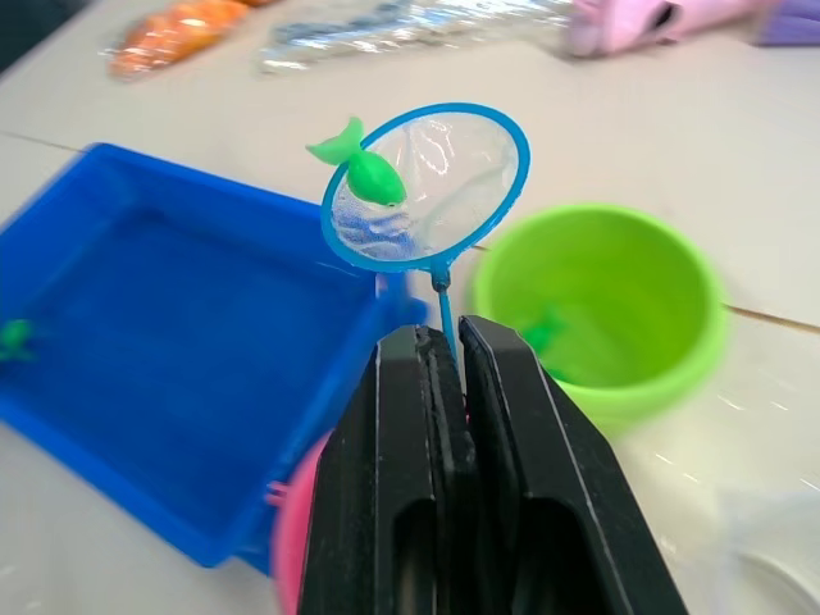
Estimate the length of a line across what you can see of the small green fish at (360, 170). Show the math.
Real size ≈ 3.1 cm
Edge pixels: (335, 136), (385, 205)
Size in the image = √((385 − 335)² + (205 − 136)²) = 85 px
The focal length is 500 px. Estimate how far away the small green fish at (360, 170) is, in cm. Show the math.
Distance from the camera = focal length × real size ÷ size in the image = 500 × 3.1 ÷ 85 = 18.2 cm
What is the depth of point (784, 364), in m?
0.27
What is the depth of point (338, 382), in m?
0.25
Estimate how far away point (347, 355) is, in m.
0.25
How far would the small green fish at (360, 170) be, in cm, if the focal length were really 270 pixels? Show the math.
Distance from the camera = focal length × real size ÷ size in the image = 270 × 3.1 ÷ 85 = 9.8 cm
